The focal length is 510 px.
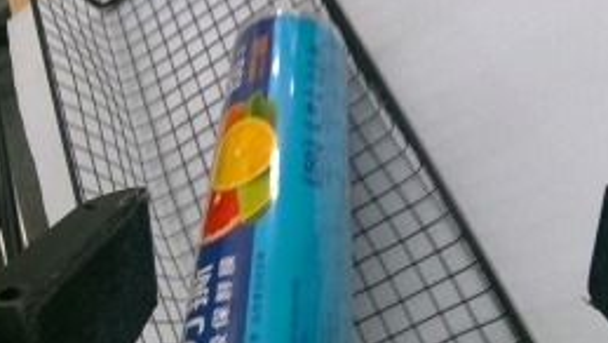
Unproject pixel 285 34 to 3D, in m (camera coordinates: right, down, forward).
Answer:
(-0.008, -0.062, 0.233)

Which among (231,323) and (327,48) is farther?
(327,48)

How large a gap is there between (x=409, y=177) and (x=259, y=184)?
0.323 ft

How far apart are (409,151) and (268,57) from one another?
0.288 feet

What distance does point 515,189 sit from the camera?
0.236 m

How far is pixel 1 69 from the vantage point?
4.624ft

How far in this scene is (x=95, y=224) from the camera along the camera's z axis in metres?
0.081

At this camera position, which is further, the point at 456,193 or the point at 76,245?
the point at 456,193

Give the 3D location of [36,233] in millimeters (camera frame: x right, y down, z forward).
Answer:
(-631, 147, 1212)

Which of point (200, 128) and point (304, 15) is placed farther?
point (200, 128)

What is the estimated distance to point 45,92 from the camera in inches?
14.85

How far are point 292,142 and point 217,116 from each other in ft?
0.428

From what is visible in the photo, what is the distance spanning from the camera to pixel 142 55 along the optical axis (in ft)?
1.156

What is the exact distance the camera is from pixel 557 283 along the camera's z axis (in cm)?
21.8

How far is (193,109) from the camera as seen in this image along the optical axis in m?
0.324

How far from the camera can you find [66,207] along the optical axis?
342 millimetres

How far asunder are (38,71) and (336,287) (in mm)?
320
